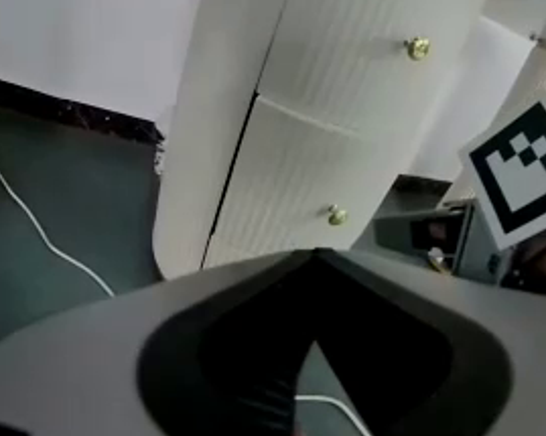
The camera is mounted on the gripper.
| the spot at (33, 126) behind the spot at (210, 71) (depth) | 417 millimetres |
| depth offset the spot at (76, 29) relative to the spot at (346, 151) | 284 millimetres |
| depth to the spot at (134, 252) | 639 millimetres |
| closer to viewer the spot at (354, 132) vs the spot at (376, 67) | the spot at (376, 67) |
| dist the spot at (354, 132) to the spot at (76, 29) | 752 millimetres |
